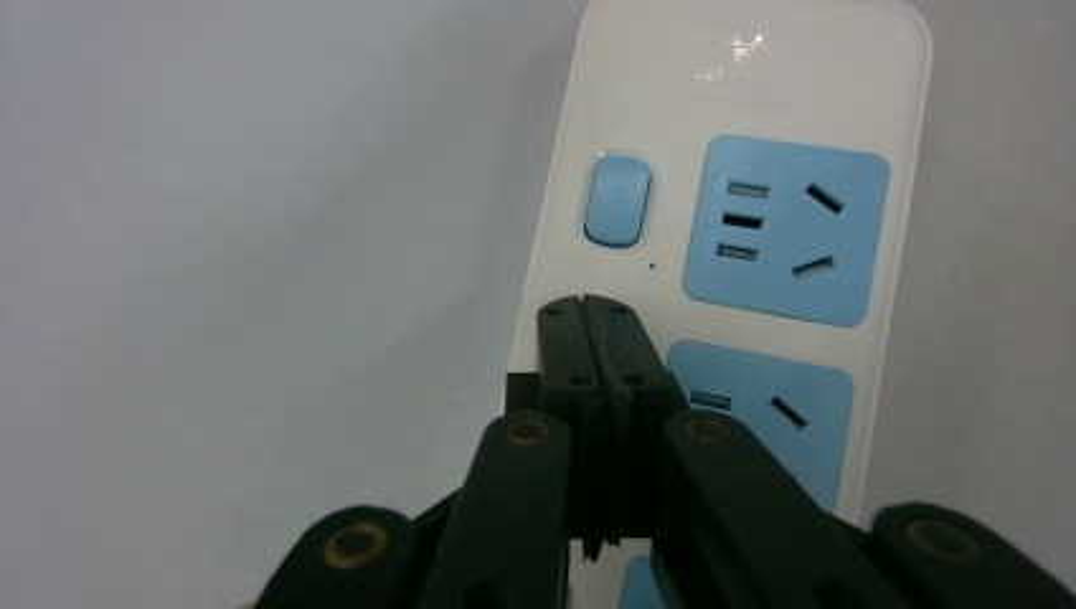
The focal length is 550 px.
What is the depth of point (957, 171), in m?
0.133
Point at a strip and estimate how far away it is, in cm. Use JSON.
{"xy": [765, 115], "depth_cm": 11.4}
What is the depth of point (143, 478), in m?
0.160
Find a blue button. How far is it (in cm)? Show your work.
Location: (615, 201)
Edges: (608, 245), (625, 156)
Apparent size = sqrt((625 - 608)**2 + (245 - 156)**2) = 91 px
Actual size ~ 1.9 cm
Depth = focal length * actual size / apparent size = 550 * 1.9 / 91 = 11.5 cm
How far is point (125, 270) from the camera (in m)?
0.168
